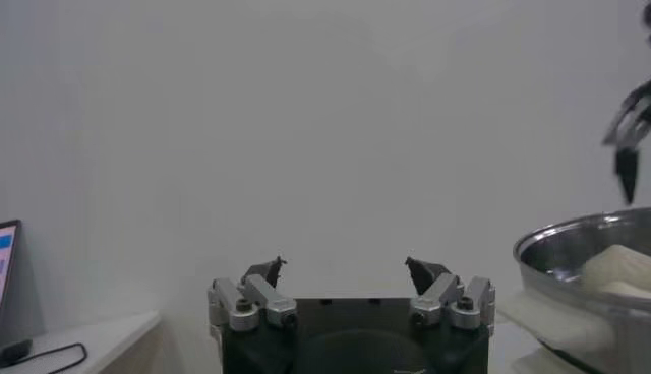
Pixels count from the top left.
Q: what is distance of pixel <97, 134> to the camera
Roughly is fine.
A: Roughly 631 mm.
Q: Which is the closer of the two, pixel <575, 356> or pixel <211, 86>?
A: Pixel <575, 356>, by the look of it.
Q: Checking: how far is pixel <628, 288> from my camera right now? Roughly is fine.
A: 285 mm or so.
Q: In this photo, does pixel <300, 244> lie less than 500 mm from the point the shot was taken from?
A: Nope
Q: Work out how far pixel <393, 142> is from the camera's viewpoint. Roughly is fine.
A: Roughly 611 mm.
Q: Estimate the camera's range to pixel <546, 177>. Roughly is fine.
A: Its depth is about 608 mm.
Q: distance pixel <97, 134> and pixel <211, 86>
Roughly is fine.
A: 241 mm
